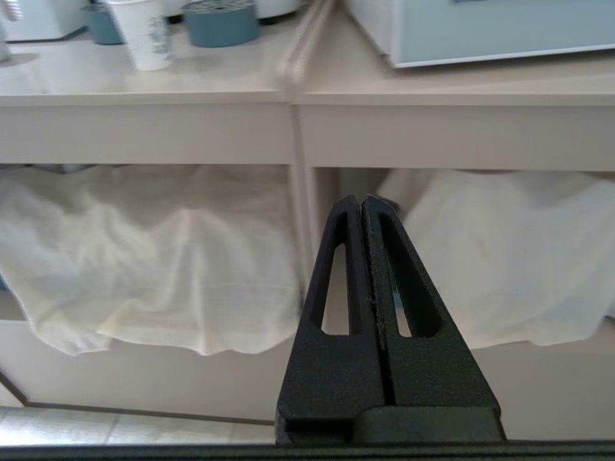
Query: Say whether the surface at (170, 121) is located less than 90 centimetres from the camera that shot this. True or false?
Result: True.
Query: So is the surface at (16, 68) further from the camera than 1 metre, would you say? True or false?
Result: False.
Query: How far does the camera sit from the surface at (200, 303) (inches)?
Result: 32.7 inches.
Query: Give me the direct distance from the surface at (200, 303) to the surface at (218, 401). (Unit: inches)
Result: 13.1 inches.
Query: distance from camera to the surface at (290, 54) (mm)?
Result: 512 millimetres.
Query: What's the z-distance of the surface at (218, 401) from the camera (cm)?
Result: 102.2 centimetres.
